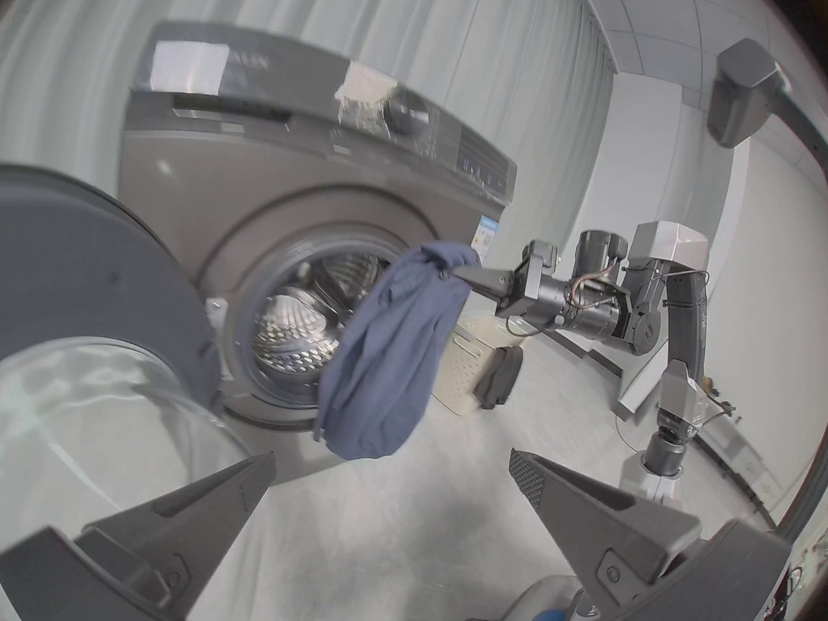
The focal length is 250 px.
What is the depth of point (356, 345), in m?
0.290
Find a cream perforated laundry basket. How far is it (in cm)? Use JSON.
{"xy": [472, 344], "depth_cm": 86.1}
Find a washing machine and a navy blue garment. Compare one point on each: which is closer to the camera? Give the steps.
Washing machine: pixel (283, 167), depth ≈ 22.3 cm
Navy blue garment: pixel (376, 383), depth ≈ 28.3 cm
Compare the depths: 22.3 < 28.3
Answer: washing machine
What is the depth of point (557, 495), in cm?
6.3
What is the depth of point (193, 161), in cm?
17.2
